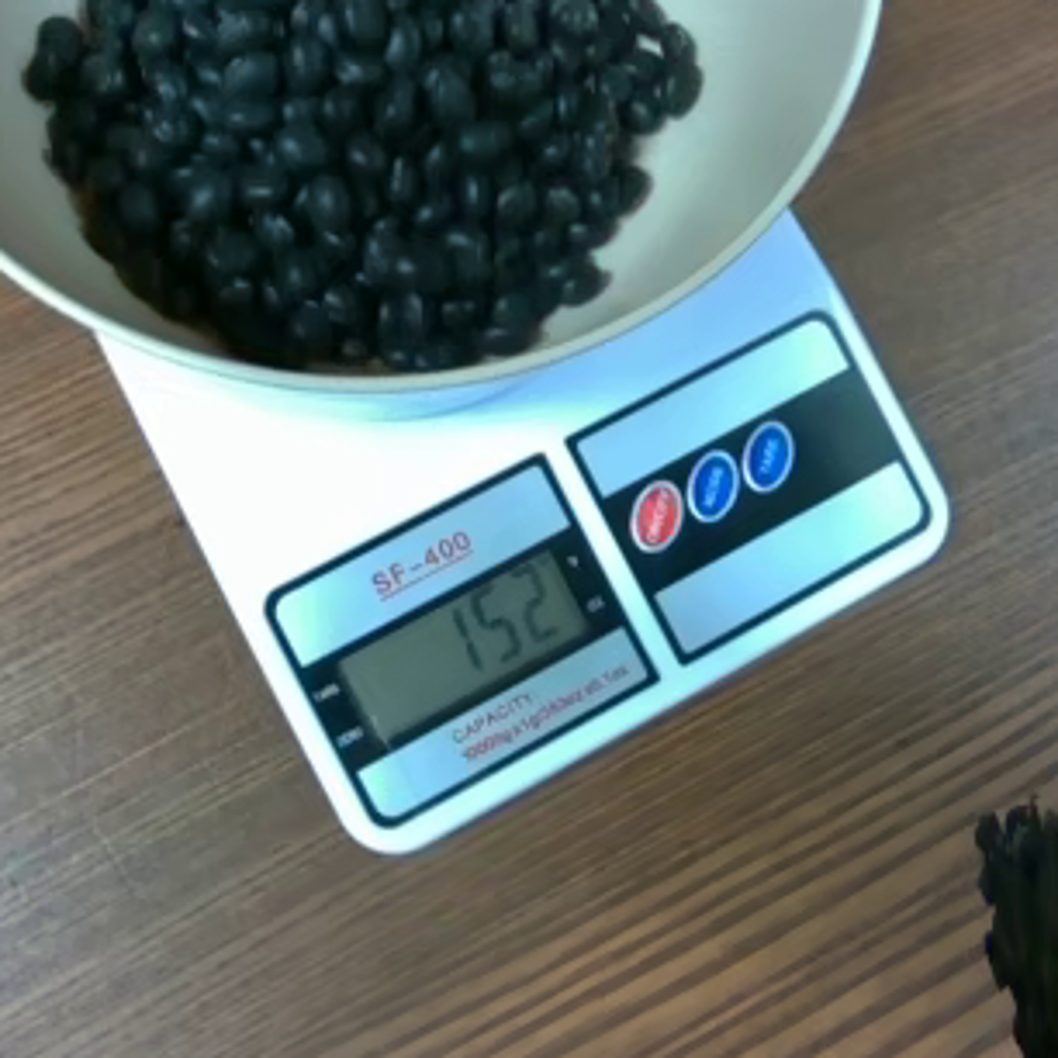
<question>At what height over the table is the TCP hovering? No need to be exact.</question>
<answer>About 16 cm</answer>
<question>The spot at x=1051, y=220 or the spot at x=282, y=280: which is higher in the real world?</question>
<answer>The spot at x=282, y=280</answer>
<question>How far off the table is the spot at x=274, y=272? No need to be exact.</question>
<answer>About 5 cm</answer>
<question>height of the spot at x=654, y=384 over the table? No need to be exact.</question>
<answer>About 2 cm</answer>
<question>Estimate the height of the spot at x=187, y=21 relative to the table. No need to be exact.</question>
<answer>About 6 cm</answer>
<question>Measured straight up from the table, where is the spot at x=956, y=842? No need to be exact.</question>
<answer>About 0 cm</answer>
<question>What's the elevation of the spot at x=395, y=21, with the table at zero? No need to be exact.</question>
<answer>About 6 cm</answer>
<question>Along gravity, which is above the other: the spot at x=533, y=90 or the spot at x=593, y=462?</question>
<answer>The spot at x=533, y=90</answer>
